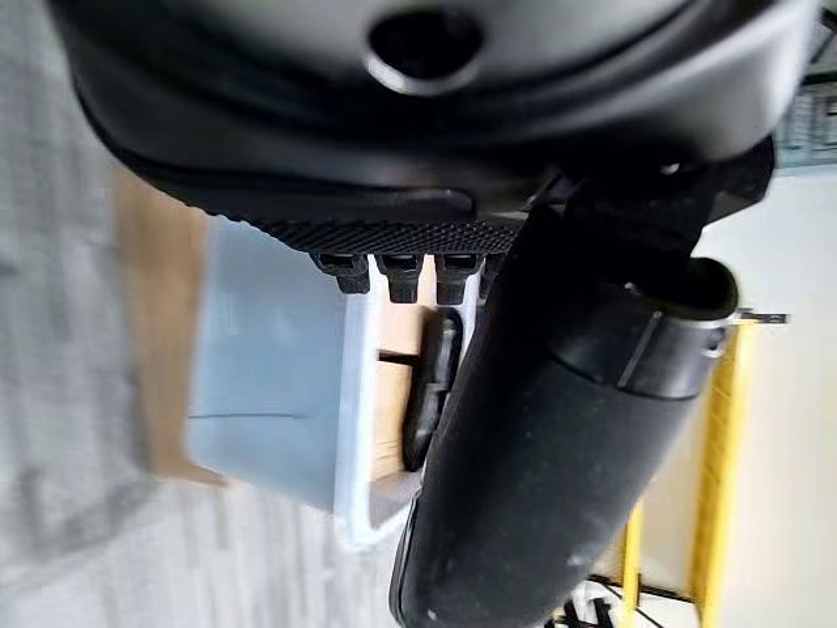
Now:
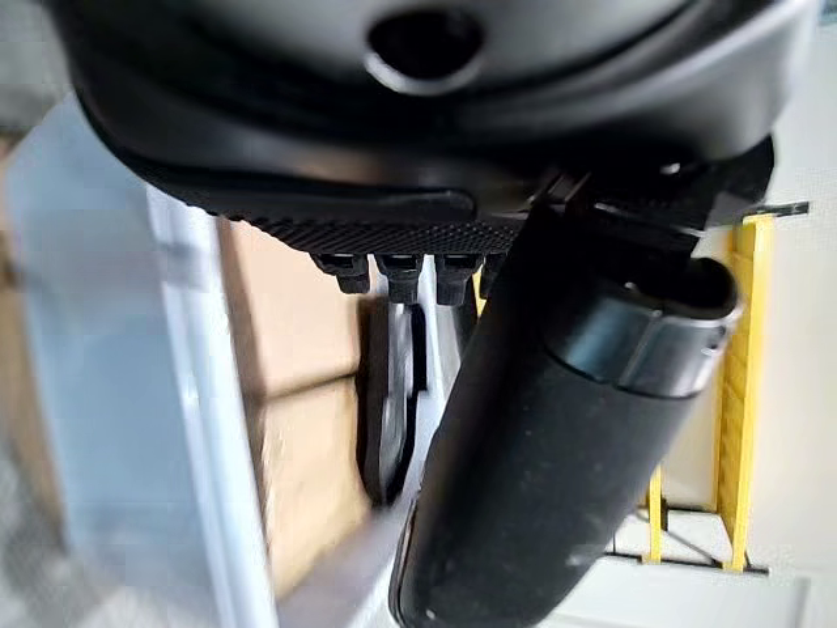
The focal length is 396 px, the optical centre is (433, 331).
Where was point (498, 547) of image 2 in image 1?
on the gripper
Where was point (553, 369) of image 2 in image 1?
on the gripper
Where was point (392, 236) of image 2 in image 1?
on the gripper
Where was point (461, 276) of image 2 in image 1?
on the gripper
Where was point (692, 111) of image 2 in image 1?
on the gripper
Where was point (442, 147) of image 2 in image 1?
on the gripper
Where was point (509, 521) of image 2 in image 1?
on the gripper
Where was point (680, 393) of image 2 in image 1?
on the gripper
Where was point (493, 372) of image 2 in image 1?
on the gripper
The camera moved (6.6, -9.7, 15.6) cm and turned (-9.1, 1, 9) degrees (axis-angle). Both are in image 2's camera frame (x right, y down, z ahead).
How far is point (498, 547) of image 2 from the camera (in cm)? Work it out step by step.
Same point in image 1: it moves with the camera, so can't triangulate
Depth ≈ 8.4 cm
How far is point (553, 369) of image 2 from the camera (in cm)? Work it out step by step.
Same point in image 1: it moves with the camera, so can't triangulate
Depth ≈ 6.5 cm
